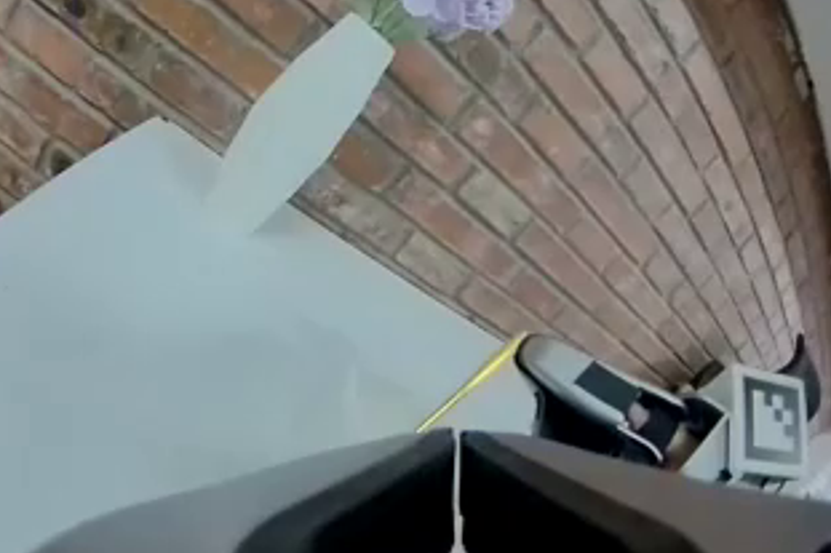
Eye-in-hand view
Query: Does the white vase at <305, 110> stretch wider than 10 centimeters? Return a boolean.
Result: False
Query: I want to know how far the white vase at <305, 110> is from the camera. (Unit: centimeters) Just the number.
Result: 31.0
